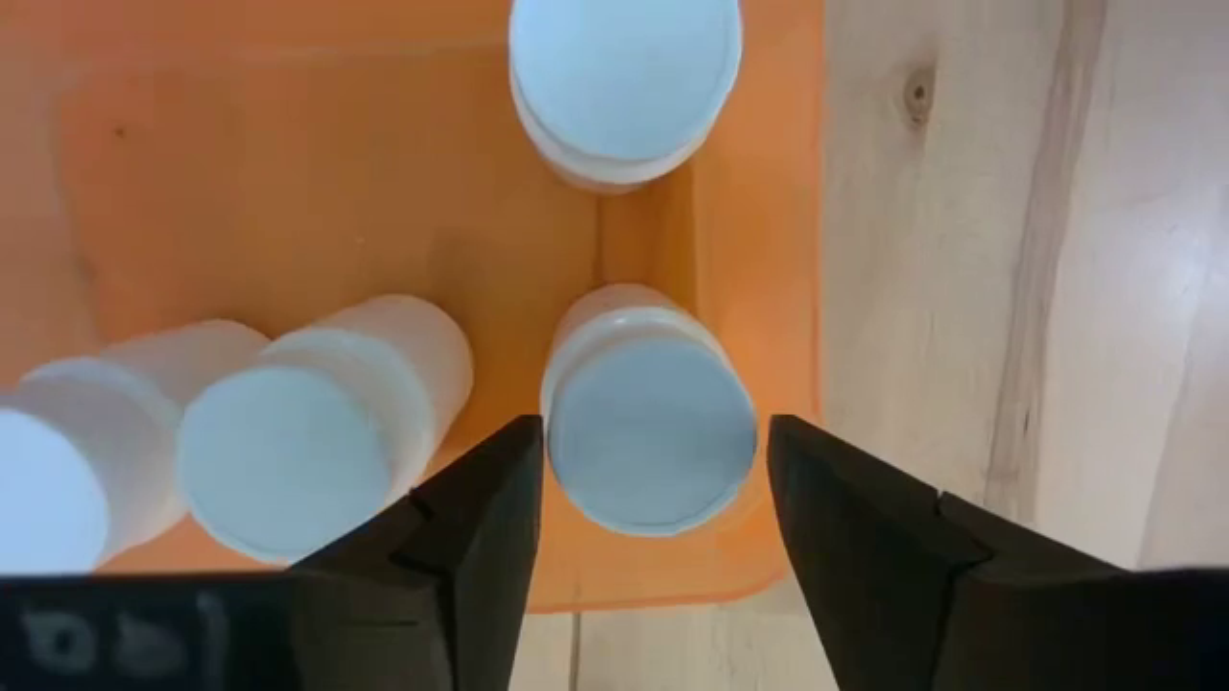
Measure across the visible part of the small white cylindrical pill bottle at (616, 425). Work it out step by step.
Actual span ≈ 3.4 cm
Edges: (551, 464), (729, 360)
Span in pixels = √((729 - 551)² + (464 - 360)²) = 206 px
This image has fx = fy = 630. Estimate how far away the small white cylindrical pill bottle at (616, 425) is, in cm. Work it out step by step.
Depth = focal length · actual span / span in pixels = 630 · 3.4 / 206 = 10.4 cm
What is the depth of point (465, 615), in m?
0.066
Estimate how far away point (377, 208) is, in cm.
16.7
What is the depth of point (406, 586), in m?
0.055
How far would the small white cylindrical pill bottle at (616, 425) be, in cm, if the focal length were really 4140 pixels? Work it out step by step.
Depth = focal length · actual span / span in pixels = 4140 · 3.4 / 206 = 68.3 cm
